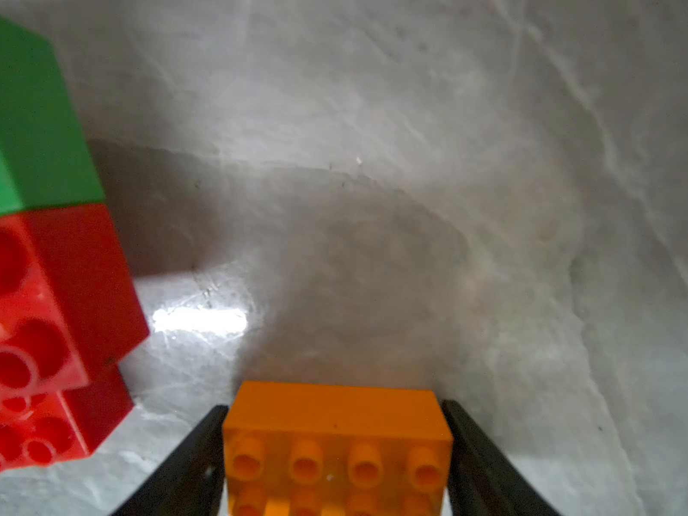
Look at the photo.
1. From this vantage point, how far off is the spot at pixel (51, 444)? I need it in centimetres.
Depth: 7.4 cm.
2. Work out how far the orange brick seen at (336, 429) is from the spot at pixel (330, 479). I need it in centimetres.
Just about 1.4 cm.
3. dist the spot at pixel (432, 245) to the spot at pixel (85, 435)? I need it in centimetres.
Looks like 11.2 cm.
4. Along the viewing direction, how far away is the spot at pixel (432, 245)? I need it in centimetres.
That's 8.8 cm.
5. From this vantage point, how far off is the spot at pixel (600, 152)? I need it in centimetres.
Roughly 8.3 cm.
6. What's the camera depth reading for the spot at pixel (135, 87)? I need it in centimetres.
Estimated at 7.5 cm.
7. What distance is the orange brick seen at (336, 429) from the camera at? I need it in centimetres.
It's about 8.1 cm away.
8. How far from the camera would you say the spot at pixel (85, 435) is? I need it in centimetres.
7.8 cm from the camera.
